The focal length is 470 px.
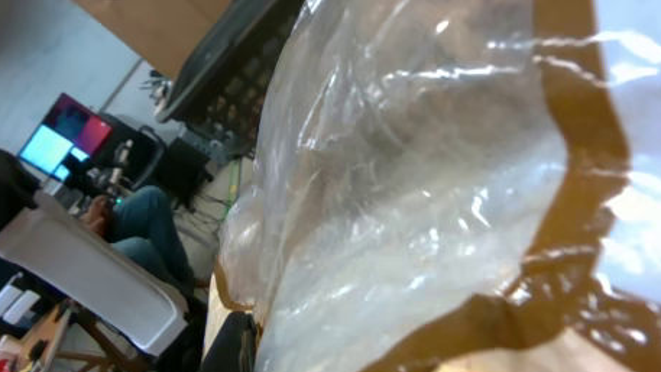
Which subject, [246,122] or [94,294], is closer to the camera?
[94,294]

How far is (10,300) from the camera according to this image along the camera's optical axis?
1.747m

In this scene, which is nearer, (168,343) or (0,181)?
(0,181)

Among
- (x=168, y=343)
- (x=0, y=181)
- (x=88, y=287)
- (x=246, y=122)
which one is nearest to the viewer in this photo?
(x=0, y=181)

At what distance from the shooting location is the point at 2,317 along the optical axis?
68.79 inches

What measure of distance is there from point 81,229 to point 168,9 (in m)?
0.662

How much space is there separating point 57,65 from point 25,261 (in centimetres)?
333.1

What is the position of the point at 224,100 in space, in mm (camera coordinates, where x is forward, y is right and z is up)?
(635, -147, 118)

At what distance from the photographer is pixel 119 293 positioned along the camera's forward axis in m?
0.454

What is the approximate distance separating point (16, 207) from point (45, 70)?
3341 mm

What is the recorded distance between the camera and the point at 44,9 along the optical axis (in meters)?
3.028

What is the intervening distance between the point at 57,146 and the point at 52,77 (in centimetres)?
57.3

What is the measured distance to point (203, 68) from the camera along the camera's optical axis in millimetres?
632

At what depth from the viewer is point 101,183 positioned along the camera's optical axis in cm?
279.9

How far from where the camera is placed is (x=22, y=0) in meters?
2.962

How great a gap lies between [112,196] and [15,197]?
2.390 m

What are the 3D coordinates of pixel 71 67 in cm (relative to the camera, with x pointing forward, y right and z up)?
(316.4, -186.3, 85.3)

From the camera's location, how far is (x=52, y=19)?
3.062 meters

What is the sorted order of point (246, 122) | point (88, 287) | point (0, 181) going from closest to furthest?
point (0, 181) → point (88, 287) → point (246, 122)

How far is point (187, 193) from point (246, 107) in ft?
9.687

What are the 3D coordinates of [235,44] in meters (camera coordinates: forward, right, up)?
(0.594, -0.125, 0.184)

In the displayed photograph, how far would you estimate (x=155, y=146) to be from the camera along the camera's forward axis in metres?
3.412
